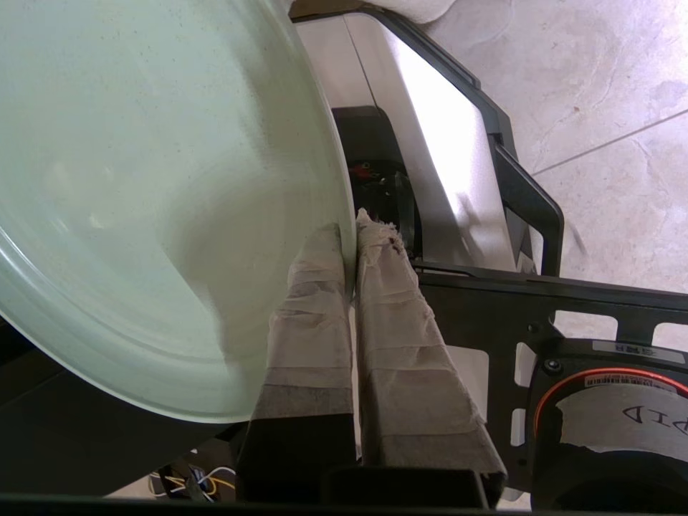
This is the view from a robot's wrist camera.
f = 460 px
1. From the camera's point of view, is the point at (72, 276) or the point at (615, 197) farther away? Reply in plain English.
Between the point at (615, 197) and the point at (72, 276), the greater distance from the camera belongs to the point at (615, 197).
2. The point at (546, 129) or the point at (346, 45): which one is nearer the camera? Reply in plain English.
Looking at the point at (546, 129) and the point at (346, 45), what sits nearer the lens is the point at (346, 45).
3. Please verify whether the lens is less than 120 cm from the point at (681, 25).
yep
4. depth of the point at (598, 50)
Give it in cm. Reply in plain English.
In this image, the depth of the point at (598, 50) is roughly 57.9 cm.
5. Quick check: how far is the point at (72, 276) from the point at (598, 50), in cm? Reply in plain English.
In the real scene, the point at (72, 276) and the point at (598, 50) are separated by 63.0 cm, point to point.
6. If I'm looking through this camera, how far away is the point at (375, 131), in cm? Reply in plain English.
The range from the camera to the point at (375, 131) is 48.7 cm.
